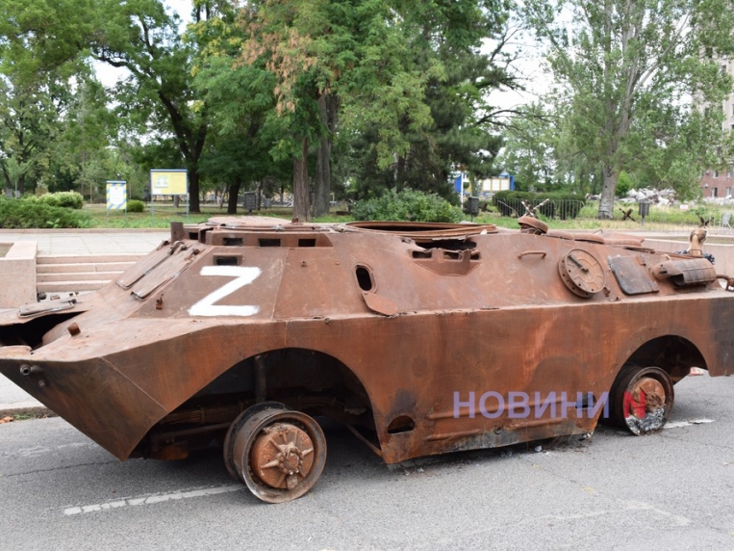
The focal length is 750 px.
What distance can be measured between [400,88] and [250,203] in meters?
5.97

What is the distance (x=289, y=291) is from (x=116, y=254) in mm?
10968

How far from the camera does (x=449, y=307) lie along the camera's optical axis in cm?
566

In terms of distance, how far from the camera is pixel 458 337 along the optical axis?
18.2ft

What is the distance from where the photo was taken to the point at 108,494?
5257mm

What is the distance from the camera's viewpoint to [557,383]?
600 centimetres

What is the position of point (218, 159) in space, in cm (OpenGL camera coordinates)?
(-634, 496, -3198)

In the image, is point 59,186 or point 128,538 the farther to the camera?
point 59,186

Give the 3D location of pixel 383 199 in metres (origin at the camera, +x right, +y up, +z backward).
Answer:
(0.53, 2.44, -24.09)

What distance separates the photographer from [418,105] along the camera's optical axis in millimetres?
22591

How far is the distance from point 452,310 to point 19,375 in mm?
2989

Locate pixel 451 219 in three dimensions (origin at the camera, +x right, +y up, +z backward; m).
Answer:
(2.68, 1.79, -23.68)

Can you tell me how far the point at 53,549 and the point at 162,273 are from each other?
2.10 metres

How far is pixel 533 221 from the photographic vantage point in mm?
6552

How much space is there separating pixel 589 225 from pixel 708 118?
8.96 m

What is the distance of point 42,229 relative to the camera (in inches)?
803

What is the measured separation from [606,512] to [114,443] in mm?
3300

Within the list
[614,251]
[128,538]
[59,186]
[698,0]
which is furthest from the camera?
[59,186]

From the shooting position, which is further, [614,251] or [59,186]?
[59,186]

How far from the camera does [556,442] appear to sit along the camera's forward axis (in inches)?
250

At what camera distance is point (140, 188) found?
207ft

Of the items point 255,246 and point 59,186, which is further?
point 59,186

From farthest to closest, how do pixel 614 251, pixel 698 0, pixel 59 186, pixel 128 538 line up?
pixel 59 186, pixel 698 0, pixel 614 251, pixel 128 538
